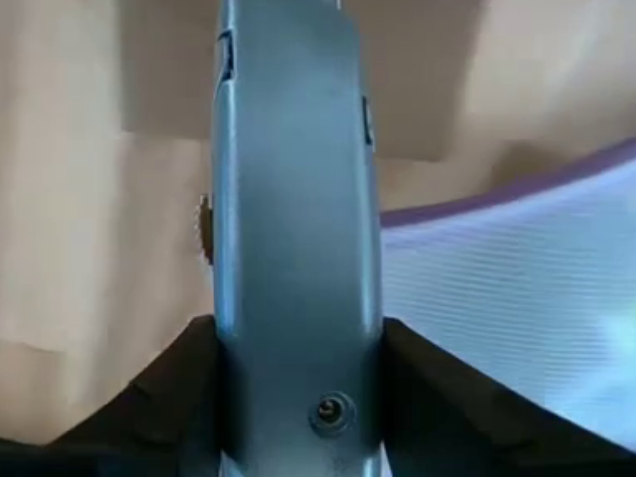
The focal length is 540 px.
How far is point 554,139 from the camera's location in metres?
0.262

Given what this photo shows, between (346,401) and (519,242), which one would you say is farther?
(519,242)

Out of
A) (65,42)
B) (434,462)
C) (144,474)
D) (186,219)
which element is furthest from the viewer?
(186,219)

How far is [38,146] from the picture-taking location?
23.8 centimetres

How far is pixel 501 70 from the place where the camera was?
24.4cm

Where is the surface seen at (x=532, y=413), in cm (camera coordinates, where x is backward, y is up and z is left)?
(-7.1, -2.2, -2.7)

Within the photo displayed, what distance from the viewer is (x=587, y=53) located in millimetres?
243

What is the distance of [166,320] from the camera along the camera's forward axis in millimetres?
290

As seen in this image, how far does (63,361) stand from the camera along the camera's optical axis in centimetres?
29.8

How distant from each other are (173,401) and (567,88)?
0.238m

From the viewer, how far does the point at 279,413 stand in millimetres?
85

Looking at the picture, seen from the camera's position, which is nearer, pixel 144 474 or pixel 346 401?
pixel 144 474

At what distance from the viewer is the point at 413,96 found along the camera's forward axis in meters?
0.246

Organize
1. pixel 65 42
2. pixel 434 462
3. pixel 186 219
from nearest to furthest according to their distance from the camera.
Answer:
pixel 434 462, pixel 65 42, pixel 186 219

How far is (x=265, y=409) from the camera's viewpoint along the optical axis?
85 millimetres

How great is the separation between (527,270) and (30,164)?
245 millimetres

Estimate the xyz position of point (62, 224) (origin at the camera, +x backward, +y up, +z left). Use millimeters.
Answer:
(-257, 7, 128)

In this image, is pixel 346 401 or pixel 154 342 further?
pixel 154 342

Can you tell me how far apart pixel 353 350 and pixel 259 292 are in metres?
0.018

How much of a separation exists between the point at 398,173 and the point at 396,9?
7.3 centimetres

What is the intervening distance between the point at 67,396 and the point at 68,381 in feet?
0.041

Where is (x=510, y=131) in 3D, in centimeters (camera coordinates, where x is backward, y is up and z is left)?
(-25.8, 4.8, -8.6)

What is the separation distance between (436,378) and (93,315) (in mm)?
250
